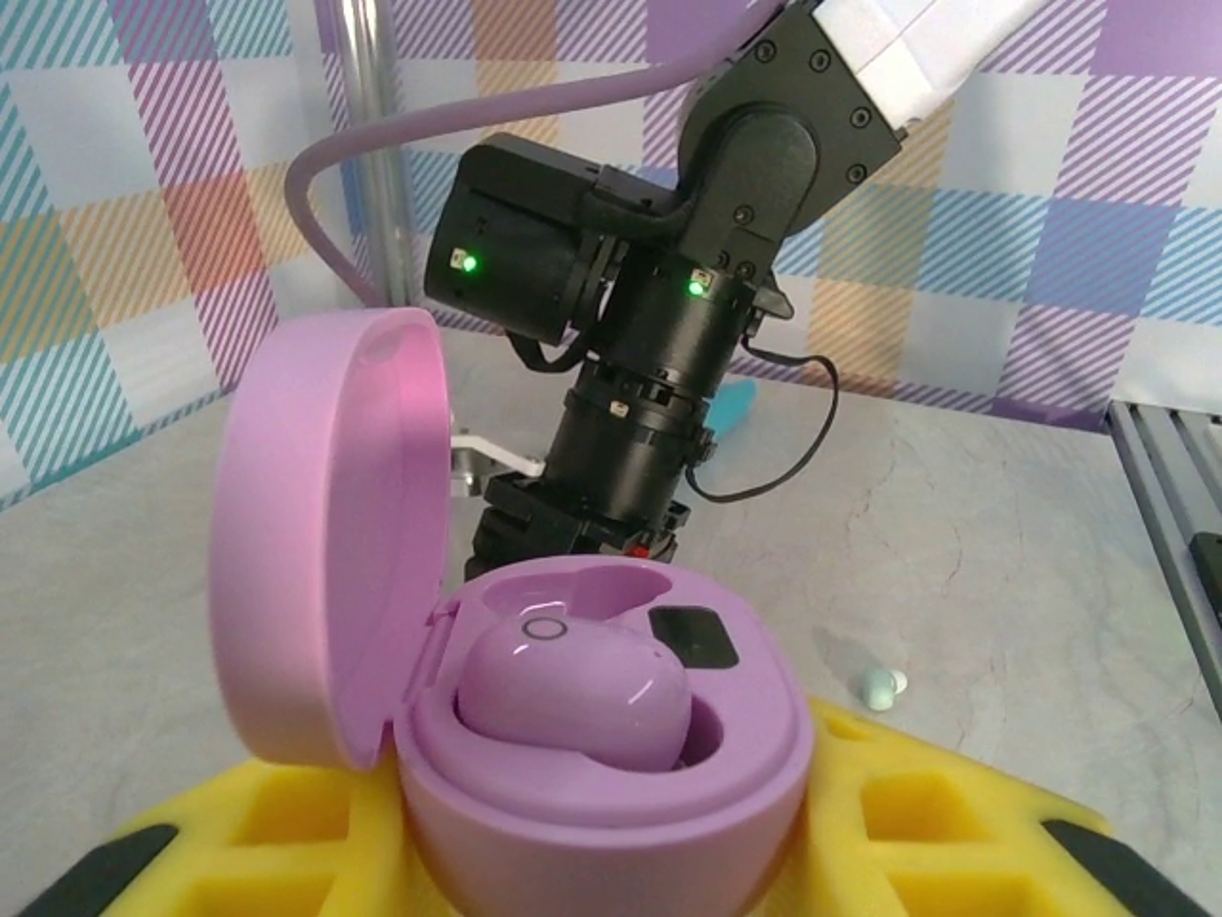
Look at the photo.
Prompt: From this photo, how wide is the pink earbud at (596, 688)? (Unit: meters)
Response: 0.012 meters

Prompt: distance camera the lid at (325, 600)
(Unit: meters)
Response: 0.052 meters

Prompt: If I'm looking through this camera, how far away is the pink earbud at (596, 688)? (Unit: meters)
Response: 0.062 meters

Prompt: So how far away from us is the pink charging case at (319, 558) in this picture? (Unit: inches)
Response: 2.0 inches

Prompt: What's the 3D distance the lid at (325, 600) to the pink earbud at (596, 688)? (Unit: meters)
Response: 0.023 meters

